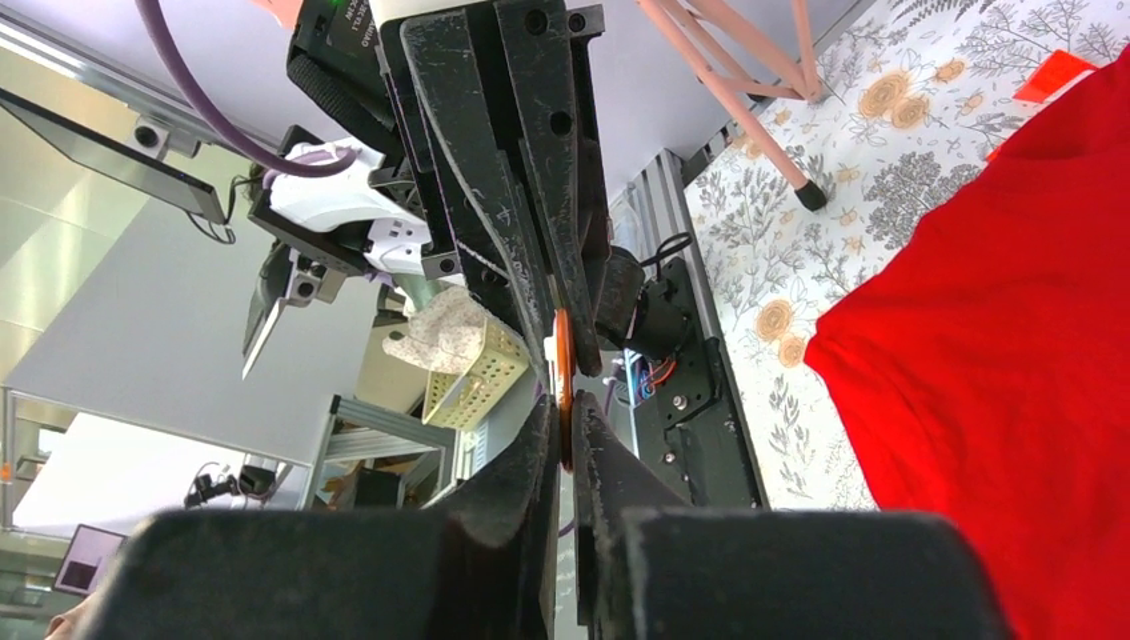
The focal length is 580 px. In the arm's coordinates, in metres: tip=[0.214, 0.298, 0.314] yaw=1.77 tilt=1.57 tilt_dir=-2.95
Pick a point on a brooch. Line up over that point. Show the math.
Brooch: pixel (563, 380)
Where the gripper would land: (1064, 590)
Offset right in the picture ≈ 0.009 m (measured in the arm's xy plane; from this camera angle, the point appears left of the landing spot)
Offset up in the picture ≈ -0.003 m
Picture right, in the arm's axes = (cos(yaw), sin(yaw)) = (cos(1.77), sin(1.77)) = (-0.198, 0.980)
Picture up, in the arm's axes = (-sin(yaw), cos(yaw)) = (-0.980, -0.198)
Move = offset right × picture right + offset up × picture up = 0.009 × (-0.198, 0.980) + (-0.003) × (-0.980, -0.198) = (0.001, 0.009) m
Target = tip + move = (0.214, 0.298) + (0.001, 0.009) = (0.215, 0.307) m
Distance to move = √(0.001² + 0.009²) = 0.009 m
Lined up to begin with (within 0.02 m)? 0.009 < 0.02, so yes
